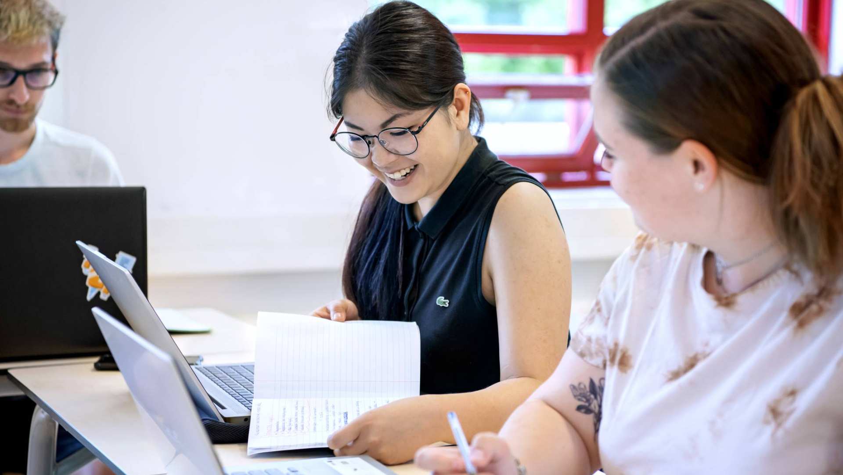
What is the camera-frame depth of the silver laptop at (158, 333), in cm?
231.4
